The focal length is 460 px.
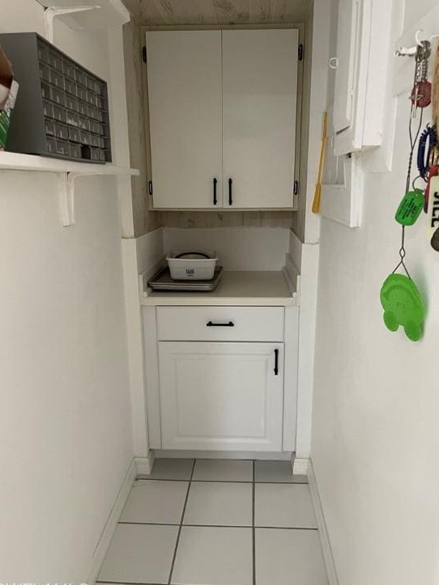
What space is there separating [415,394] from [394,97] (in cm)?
63

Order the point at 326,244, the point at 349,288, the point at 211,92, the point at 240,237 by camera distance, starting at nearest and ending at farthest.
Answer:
the point at 349,288, the point at 326,244, the point at 211,92, the point at 240,237

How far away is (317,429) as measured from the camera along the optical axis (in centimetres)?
201

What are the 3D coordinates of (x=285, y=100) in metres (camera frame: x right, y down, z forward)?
(0.31, -0.90, 2.17)

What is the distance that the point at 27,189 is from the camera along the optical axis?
1.17 metres

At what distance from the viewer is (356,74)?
1.12m

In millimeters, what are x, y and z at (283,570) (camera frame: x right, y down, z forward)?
(232, 1014, 1678)

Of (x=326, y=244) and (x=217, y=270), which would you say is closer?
(x=326, y=244)

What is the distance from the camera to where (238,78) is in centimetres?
216

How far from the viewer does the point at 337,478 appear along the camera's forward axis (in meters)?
1.56

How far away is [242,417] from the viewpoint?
221cm

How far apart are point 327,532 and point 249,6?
211 centimetres

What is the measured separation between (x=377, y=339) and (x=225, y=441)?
4.31 feet

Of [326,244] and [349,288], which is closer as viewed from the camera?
[349,288]

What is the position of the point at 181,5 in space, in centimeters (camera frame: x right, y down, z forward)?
(-15, -117, 190)

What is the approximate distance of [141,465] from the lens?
2256 mm

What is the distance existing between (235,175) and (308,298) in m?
0.71

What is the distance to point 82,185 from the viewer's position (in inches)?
61.6

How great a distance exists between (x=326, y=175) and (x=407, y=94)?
87cm

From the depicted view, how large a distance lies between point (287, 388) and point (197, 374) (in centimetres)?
43

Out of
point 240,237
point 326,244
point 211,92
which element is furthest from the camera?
point 240,237

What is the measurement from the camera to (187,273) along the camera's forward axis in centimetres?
222

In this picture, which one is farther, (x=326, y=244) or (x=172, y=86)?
(x=172, y=86)
